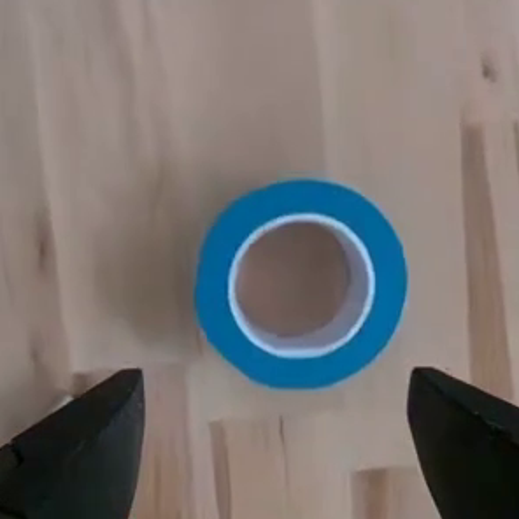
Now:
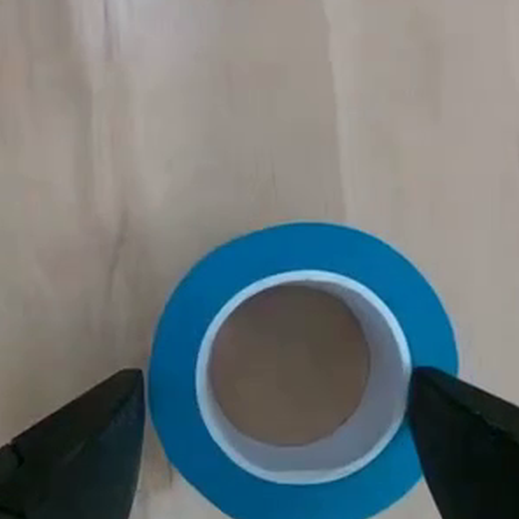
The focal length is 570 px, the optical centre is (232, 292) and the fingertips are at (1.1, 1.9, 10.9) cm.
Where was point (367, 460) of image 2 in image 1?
[343, 342]
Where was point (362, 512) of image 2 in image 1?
[338, 376]
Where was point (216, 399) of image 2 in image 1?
[241, 301]
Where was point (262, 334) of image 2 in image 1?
[269, 251]
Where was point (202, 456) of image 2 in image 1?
[231, 339]
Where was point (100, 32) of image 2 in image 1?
[139, 19]
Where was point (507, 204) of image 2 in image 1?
[449, 153]
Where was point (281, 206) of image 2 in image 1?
[279, 158]
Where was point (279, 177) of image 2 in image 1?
[277, 137]
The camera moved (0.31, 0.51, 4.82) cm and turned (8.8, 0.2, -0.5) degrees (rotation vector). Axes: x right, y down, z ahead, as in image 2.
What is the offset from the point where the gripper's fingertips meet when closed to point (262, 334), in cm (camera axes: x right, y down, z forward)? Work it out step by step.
In image 1: (269, 251)
Lens distortion: small
Without the rotation = (269, 251) rotated by (-8.8, -0.2, 0.5) degrees = (267, 339)
Parallax in x = 267 - 262 = 5 px, too small to triangulate
Depth ≈ 12.7 cm
Right of the camera = (x - centre x) × depth / focal length = (262 - 232) × 12.7 / 570 = 0.7 cm
Down from the camera = (y - centre y) × depth / focal length = (334 - 292) × 12.7 / 570 = 0.9 cm
Offset = (right, down, depth) - fingertips = (0.7, 0.9, 12.7) - (1.1, 1.9, 10.9) = (-0.4, -1.0, 1.8) cm
If I closed now, would that point be between the fingertips? no
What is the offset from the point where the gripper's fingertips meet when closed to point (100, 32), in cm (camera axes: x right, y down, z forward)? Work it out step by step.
In image 1: (139, 19)
Lens distortion: small
Without the rotation = (139, 19) rotated by (-8.8, -0.2, 0.5) degrees = (144, 119)
Parallax in y = 119 - 32 = 87 px
Pixels from centre = 119 - 292 = -173 px
Depth = (focal length × move down - pixels from centre × move ahead) / parallax = (570 × 0.51 - (-173) × 4.82) / 87 = (290.7 - (-833.86)) / 87 = 1124.56 / 87 = 12.9 cm
Right of the camera = (x - centre x) × depth / focal length = (100 - 232) × 12.9 / 570 = -3.0 cm
Down from the camera = (y - centre y) × depth / focal length = (32 - 292) × 12.9 / 570 = -5.9 cm
Offset = (right, down, depth) - fingertips = (-3.0, -5.9, 12.9) - (1.1, 1.9, 10.9) = (-4.1, -7.8, 2.0) cm
If I closed now, would that point be between the fingertips? no
